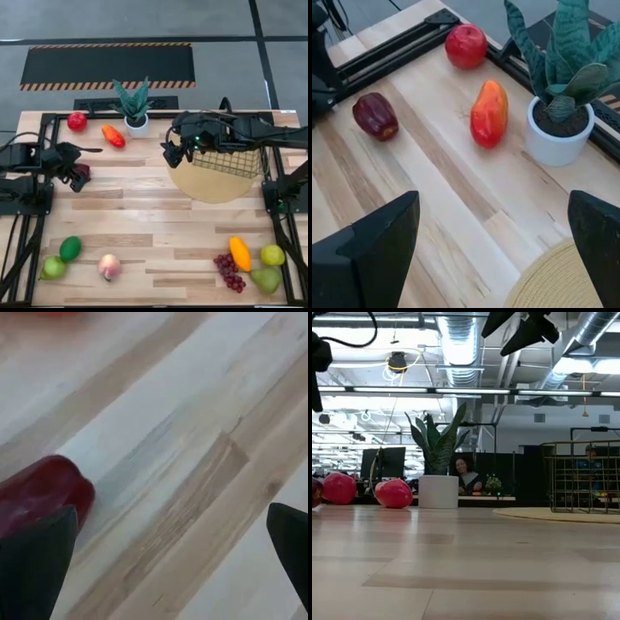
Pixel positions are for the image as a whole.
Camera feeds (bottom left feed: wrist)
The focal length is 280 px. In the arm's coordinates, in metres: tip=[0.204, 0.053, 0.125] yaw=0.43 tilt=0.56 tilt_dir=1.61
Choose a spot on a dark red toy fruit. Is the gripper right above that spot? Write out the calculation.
Dark red toy fruit: at (29, 497)
Where the gripper would land: (123, 516)
Error right in the picture ≈ -0.068 m
Error up in the picture ≈ 0.012 m
Picture right, in the arm's axes = (cos(yaw), sin(yaw)) = (cos(0.43), sin(0.43)) = (0.909, 0.417)
Picture up, in the arm's axes = (-sin(yaw), cos(yaw)) = (-0.417, 0.909)
Move = error right × picture right + error up × picture up = -0.068 × (0.909, 0.417) + 0.012 × (-0.417, 0.909) = (-0.067, -0.017) m
Target = tip + move = (0.204, 0.053) + (-0.067, -0.017) = (0.137, 0.036) m
Length of the move = √((-0.067)² + (-0.017)²) = 0.069 m
Lined up (within 0.02 m)? 0.069 ≥ 0.02, so no
